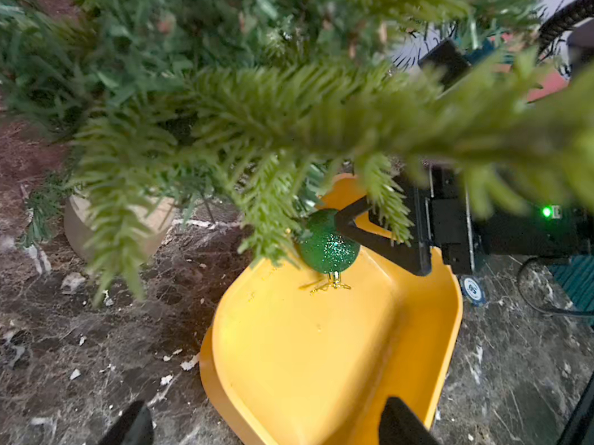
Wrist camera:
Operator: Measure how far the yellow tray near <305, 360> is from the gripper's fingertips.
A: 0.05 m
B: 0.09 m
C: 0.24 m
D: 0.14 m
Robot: C
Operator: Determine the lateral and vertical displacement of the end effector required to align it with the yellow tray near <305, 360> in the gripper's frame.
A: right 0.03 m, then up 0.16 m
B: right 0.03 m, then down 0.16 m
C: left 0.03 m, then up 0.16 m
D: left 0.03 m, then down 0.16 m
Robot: B
